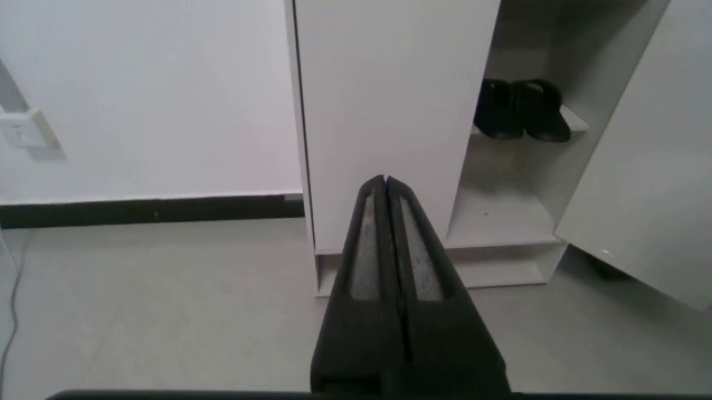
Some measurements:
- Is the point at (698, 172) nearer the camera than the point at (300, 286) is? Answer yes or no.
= yes
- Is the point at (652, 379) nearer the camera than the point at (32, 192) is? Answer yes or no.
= yes
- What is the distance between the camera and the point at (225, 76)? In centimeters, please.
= 70.8
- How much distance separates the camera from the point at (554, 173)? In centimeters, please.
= 72.1
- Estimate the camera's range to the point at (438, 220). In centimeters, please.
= 62.8
